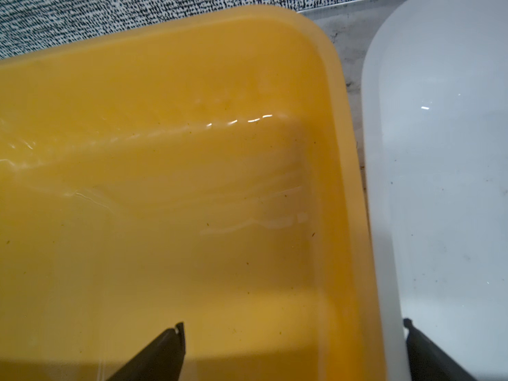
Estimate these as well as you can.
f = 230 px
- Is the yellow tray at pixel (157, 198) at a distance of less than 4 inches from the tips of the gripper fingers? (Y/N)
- N.
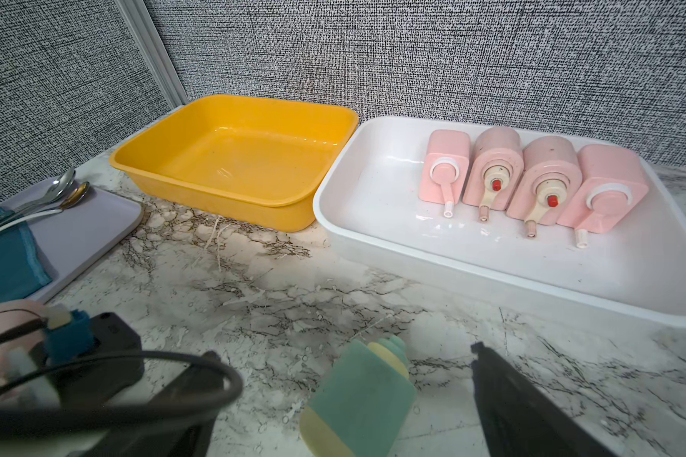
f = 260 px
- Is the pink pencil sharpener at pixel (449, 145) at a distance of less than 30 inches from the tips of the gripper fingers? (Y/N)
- Y.
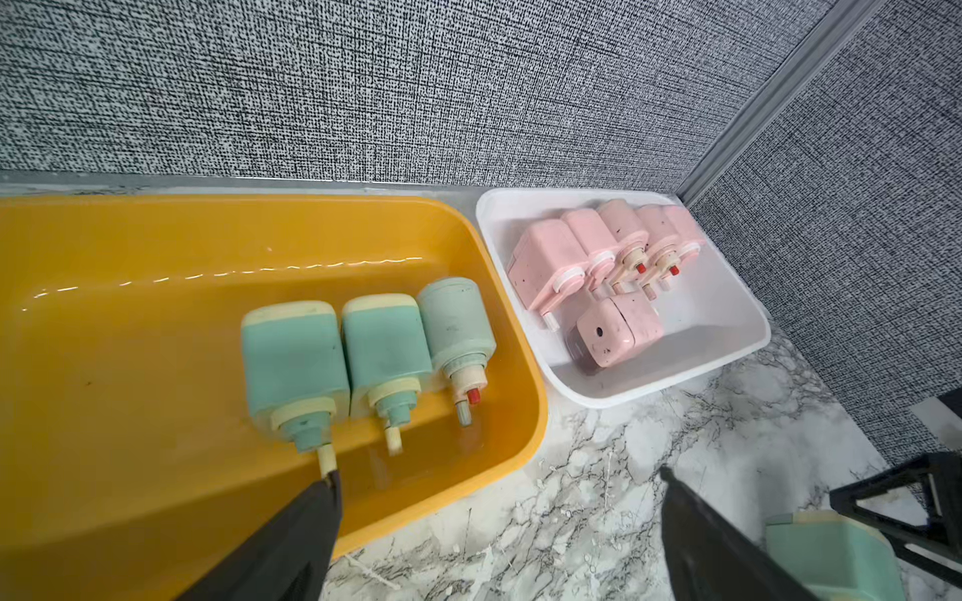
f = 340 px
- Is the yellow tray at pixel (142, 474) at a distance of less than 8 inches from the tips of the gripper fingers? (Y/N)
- N.
